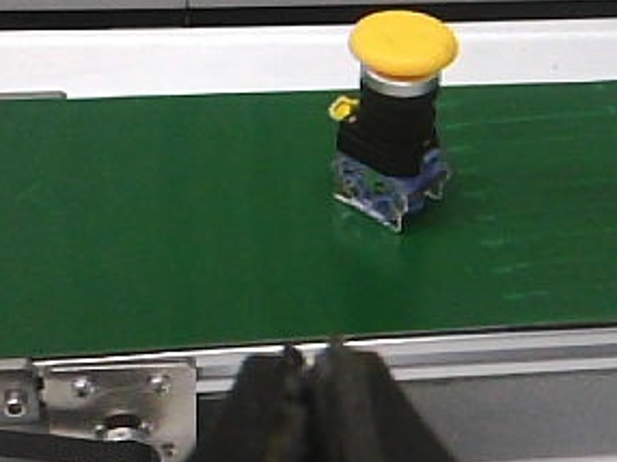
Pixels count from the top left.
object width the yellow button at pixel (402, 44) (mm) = 36
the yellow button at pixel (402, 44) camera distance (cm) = 36.2
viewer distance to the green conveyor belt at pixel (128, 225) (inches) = 15.5
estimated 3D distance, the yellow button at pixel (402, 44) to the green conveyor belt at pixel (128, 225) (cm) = 12.2
